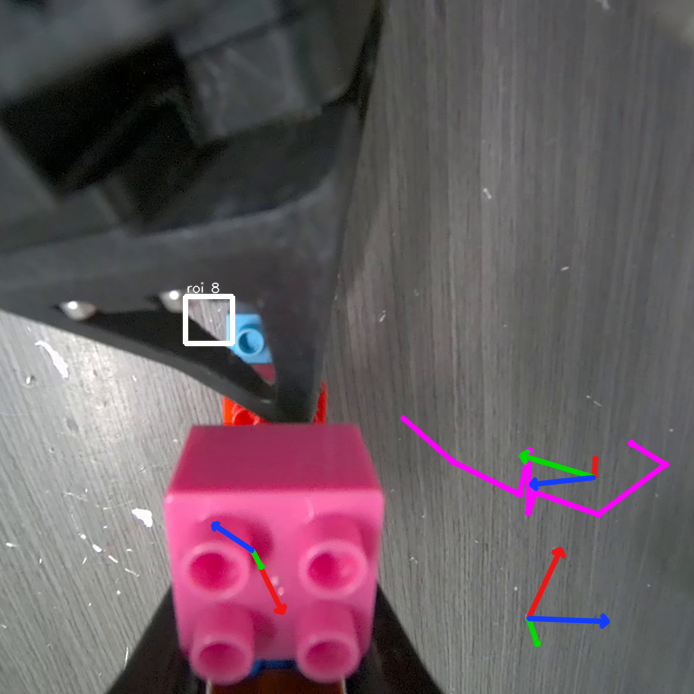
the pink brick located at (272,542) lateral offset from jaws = left: 3 mm
